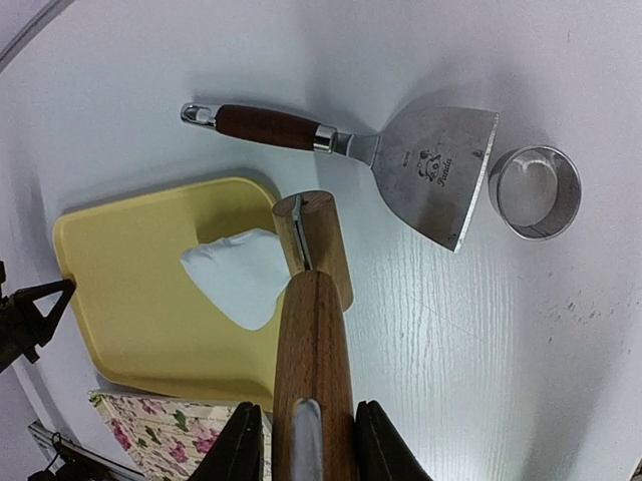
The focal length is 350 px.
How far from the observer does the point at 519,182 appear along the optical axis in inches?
8.42

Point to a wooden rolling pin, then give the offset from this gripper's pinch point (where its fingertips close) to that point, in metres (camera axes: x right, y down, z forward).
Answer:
(313, 331), offset (-0.002, -0.024, 0.010)

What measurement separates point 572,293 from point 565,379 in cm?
8.6

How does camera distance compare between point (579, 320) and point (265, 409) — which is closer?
point (579, 320)

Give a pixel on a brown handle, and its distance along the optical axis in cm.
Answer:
(267, 127), 23.2 cm

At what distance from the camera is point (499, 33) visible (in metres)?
0.19

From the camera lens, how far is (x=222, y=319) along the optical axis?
0.31m

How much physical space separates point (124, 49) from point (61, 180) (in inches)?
6.94

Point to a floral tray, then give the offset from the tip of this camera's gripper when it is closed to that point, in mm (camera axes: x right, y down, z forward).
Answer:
(171, 431), offset (-180, 185, 266)

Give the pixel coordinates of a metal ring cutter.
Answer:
[534,192]

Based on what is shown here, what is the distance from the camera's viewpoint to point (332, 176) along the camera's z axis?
0.25 m

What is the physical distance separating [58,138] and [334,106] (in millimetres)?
331

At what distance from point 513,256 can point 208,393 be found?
0.32 meters

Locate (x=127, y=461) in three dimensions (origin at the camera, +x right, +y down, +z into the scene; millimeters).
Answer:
(-326, 385, 460)

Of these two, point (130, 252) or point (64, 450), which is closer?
point (130, 252)

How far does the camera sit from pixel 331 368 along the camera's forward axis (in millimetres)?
93

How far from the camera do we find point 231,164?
0.27 m

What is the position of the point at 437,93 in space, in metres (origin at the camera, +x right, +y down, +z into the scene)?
(0.086, -0.103, 0.215)

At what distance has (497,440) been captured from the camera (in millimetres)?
266

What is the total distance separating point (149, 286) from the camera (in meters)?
0.32

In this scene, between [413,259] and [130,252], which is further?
[130,252]
